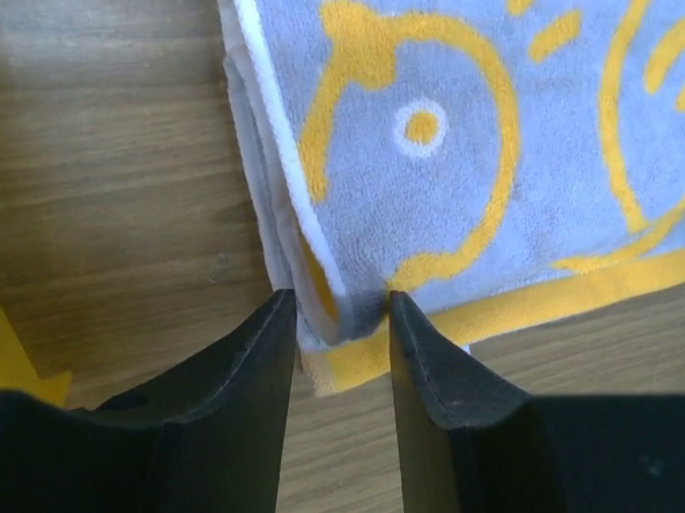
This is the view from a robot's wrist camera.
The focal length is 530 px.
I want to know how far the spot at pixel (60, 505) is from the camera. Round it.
approx. 4 cm
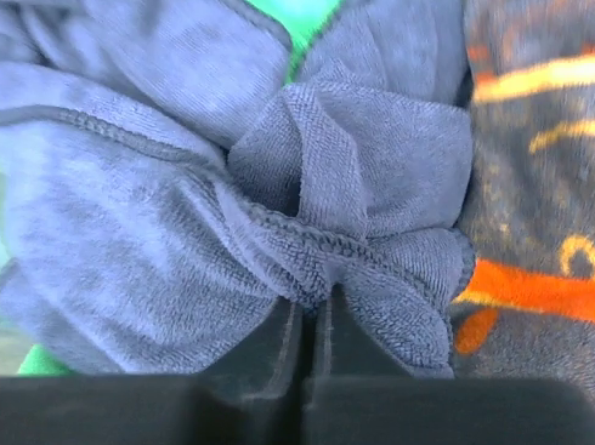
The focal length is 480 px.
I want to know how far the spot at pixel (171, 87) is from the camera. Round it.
approx. 17 cm
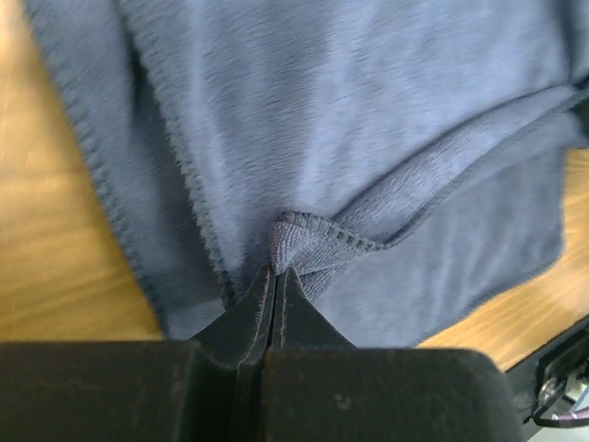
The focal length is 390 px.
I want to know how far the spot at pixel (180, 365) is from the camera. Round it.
approx. 4 cm
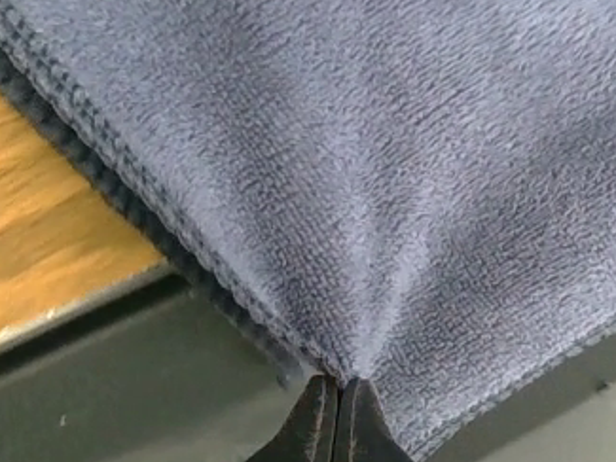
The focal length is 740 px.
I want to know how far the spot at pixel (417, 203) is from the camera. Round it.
approx. 17 cm
